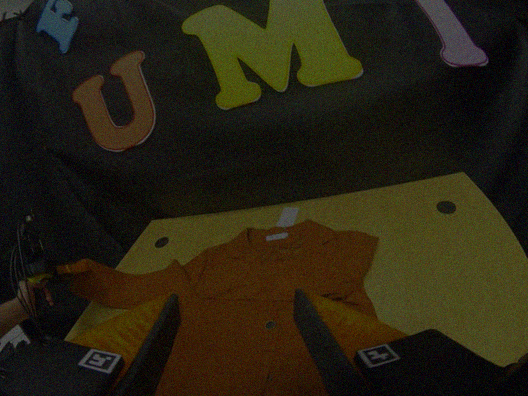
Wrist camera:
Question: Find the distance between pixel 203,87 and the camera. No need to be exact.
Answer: 544 millimetres

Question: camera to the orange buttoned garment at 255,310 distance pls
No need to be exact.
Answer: 447 millimetres

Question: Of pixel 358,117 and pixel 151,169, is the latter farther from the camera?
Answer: Yep

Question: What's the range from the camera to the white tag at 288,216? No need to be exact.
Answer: 701 millimetres

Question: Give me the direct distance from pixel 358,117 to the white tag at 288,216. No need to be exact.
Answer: 360 millimetres

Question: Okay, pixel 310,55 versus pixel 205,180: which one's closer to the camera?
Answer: Pixel 310,55

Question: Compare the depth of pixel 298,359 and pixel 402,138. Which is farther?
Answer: Pixel 402,138

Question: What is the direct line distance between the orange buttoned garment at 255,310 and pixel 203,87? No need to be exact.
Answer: 592 millimetres

